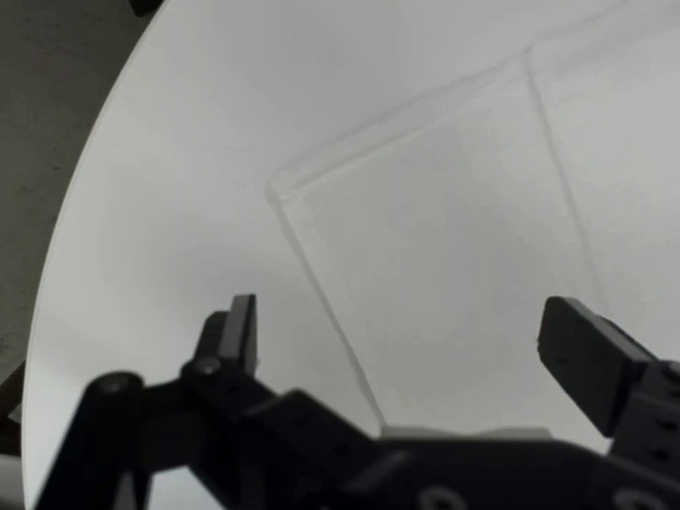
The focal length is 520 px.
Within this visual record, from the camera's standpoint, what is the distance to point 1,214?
0.954 meters

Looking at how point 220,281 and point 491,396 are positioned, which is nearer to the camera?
point 220,281

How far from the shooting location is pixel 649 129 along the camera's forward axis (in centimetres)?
28.4

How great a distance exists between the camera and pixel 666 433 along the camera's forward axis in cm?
9.4

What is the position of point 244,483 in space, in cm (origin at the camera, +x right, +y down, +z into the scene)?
(-1.9, 4.4, 10.0)

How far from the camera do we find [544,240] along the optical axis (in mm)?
288

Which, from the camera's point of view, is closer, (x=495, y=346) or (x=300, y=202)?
(x=300, y=202)

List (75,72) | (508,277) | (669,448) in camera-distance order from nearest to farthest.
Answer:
(669,448)
(508,277)
(75,72)

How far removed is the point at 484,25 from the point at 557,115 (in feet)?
0.194

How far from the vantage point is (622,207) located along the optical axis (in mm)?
290

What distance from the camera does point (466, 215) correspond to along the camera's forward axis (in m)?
0.280

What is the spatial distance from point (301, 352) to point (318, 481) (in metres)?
0.207

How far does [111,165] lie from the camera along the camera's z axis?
10.01 inches

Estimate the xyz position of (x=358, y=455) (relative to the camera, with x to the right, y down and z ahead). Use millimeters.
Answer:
(3, 32, 84)

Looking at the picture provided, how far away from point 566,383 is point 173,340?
19.8 cm

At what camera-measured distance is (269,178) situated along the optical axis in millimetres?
265

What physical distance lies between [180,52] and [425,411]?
23.4 cm

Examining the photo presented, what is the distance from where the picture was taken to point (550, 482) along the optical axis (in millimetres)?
90

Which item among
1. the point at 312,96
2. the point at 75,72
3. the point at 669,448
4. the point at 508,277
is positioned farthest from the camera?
the point at 75,72

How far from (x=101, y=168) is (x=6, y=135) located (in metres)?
0.858

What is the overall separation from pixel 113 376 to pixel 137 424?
16mm

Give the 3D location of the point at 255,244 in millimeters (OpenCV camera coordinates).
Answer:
(-45, -6, 271)
